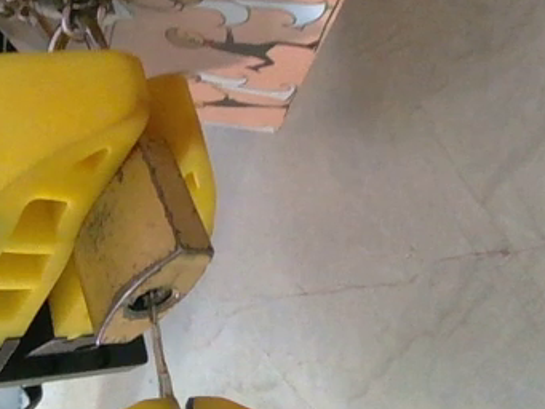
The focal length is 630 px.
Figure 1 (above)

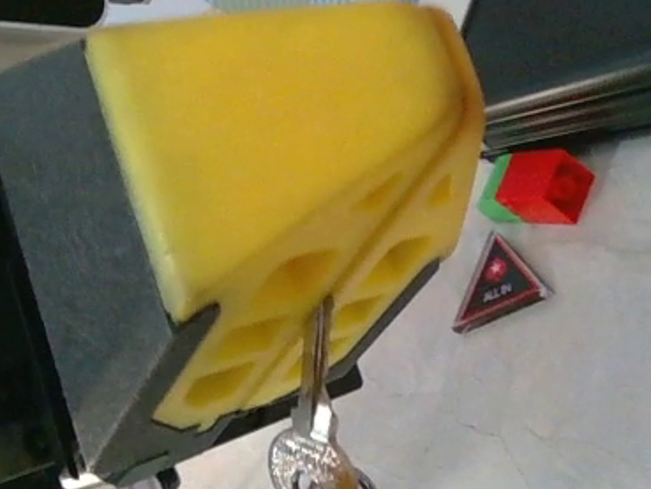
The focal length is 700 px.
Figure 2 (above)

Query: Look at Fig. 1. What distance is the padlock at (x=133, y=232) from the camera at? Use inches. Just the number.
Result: 4.0
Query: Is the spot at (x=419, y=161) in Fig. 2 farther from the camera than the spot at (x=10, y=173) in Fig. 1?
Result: nope
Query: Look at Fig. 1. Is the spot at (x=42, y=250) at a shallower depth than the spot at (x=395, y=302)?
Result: yep
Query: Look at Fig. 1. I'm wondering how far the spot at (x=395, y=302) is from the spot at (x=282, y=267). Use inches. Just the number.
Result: 2.7
